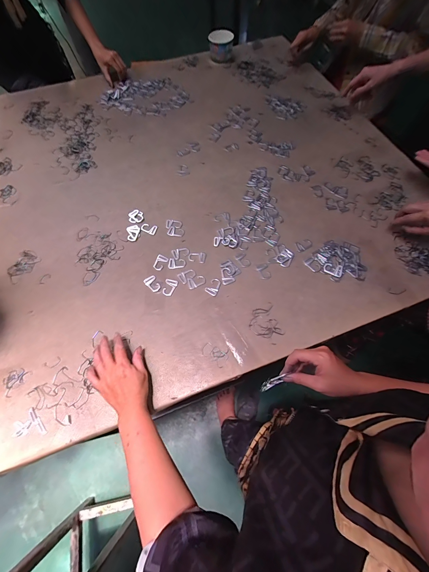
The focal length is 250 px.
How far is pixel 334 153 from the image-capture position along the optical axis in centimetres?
80.0

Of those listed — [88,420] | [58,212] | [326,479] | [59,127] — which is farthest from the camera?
[59,127]

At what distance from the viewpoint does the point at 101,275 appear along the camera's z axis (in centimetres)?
62.4

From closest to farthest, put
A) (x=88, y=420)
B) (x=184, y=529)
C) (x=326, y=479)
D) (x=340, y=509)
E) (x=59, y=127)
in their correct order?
(x=340, y=509)
(x=326, y=479)
(x=184, y=529)
(x=88, y=420)
(x=59, y=127)

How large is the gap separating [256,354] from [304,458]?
0.829 ft

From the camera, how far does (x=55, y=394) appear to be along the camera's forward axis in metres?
0.511

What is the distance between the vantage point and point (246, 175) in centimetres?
75.4

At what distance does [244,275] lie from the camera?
61.5 centimetres

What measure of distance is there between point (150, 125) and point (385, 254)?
82.9 centimetres

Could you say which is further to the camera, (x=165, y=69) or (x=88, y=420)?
(x=165, y=69)

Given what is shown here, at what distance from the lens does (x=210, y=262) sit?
63.6cm

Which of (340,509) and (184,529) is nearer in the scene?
(340,509)

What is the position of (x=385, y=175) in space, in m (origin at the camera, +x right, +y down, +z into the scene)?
(0.518, -0.333, 0.769)

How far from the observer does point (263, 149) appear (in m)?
0.812

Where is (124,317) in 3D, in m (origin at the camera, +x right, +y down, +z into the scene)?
(-0.206, 0.072, 0.579)

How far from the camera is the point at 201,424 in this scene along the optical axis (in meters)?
1.213

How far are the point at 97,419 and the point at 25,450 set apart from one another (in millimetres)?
136

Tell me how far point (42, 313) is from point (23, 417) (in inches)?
8.44

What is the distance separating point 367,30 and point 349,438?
1.368 m

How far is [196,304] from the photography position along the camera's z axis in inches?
23.08

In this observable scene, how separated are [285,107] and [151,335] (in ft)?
2.970

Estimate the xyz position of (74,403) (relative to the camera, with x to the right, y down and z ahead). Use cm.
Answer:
(-27.8, 23.4, 50.4)

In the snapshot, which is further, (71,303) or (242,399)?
(242,399)
